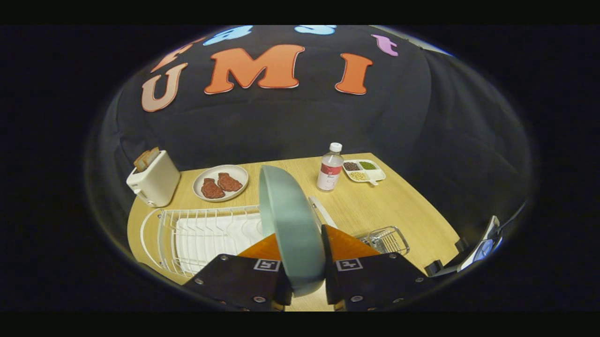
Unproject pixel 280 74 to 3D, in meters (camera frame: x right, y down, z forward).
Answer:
(-0.080, -0.399, 0.421)

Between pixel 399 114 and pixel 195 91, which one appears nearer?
pixel 195 91

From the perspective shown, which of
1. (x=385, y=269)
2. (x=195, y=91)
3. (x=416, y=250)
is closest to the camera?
(x=385, y=269)

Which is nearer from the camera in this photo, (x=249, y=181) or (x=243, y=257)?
(x=243, y=257)

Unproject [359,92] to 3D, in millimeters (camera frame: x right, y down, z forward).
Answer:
(234, -391, 523)

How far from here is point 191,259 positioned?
0.814 feet

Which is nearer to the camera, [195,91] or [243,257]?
[243,257]

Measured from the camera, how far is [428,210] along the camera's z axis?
410 mm

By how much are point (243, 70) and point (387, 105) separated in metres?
0.638

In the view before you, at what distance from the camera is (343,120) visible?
23.95 inches

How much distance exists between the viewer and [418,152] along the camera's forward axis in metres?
0.738

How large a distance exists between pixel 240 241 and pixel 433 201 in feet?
3.358

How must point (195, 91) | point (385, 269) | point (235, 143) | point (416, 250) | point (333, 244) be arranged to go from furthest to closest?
point (235, 143), point (195, 91), point (416, 250), point (333, 244), point (385, 269)

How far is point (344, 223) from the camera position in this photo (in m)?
0.389

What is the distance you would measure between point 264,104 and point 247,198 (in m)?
0.383

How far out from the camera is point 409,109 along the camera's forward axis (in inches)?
23.45

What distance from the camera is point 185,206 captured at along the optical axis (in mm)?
373

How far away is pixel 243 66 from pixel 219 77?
97mm

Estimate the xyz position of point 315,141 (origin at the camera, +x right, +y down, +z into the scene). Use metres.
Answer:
(0.051, -0.168, 0.653)

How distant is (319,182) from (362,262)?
391 millimetres

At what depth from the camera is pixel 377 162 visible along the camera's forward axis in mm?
635

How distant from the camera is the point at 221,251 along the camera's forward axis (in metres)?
0.289

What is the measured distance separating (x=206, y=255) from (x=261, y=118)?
1.802ft
